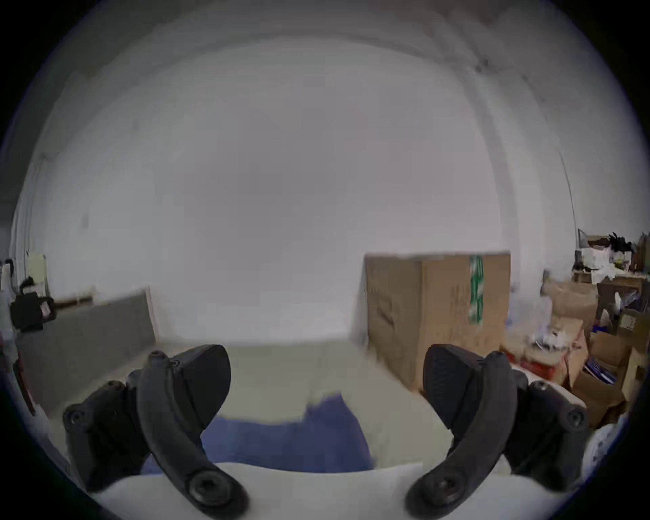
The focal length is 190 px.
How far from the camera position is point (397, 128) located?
114.2 cm

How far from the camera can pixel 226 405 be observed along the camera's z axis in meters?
0.516

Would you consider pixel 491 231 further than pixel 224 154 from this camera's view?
Yes

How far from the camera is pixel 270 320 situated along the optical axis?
111.5 centimetres

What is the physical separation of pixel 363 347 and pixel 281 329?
503 millimetres

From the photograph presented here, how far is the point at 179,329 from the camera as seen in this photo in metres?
1.039

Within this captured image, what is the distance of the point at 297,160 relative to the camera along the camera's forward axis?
1.093m

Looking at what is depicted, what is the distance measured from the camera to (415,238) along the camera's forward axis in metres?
1.205

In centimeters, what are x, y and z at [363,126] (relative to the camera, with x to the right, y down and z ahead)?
(26.8, -93.3, 111.8)

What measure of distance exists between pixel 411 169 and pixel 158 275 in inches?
76.11

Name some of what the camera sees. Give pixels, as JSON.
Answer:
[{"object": "shirt", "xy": [289, 439]}]

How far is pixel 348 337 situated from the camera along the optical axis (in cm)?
117.2

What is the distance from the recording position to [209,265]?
1.062 metres

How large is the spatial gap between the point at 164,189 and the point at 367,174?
142.1 cm

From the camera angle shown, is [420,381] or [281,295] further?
[281,295]

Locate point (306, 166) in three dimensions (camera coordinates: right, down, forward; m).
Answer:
(-0.112, -0.582, 1.102)

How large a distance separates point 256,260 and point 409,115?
5.178 feet

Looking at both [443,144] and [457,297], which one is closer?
[457,297]
